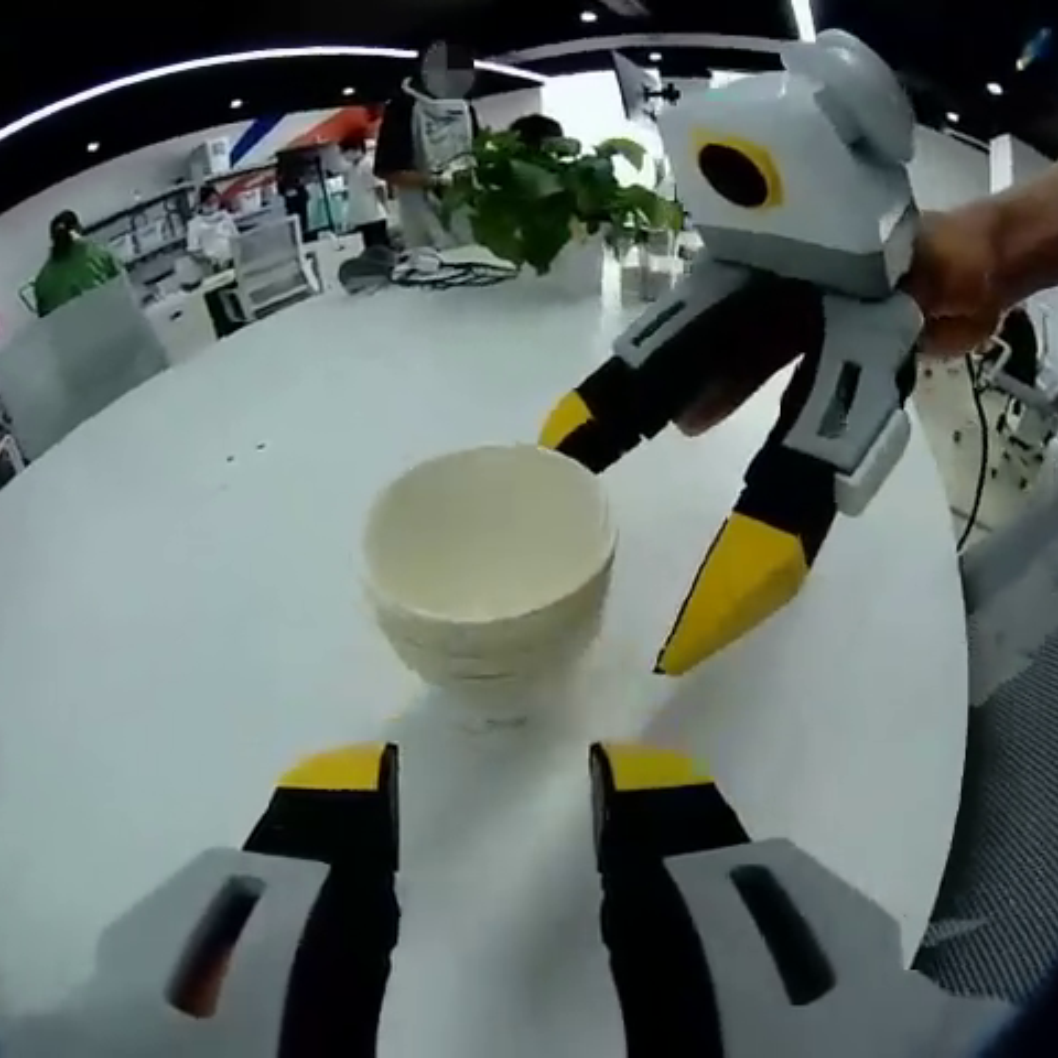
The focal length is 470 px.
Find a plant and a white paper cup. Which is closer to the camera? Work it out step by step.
Plant: at (527, 197), depth ≈ 53.6 cm
White paper cup: at (488, 545), depth ≈ 13.4 cm
Compare the depths: 13.4 < 53.6
Answer: white paper cup
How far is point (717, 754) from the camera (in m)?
0.175
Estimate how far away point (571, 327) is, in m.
0.570
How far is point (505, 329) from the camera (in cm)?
57.6
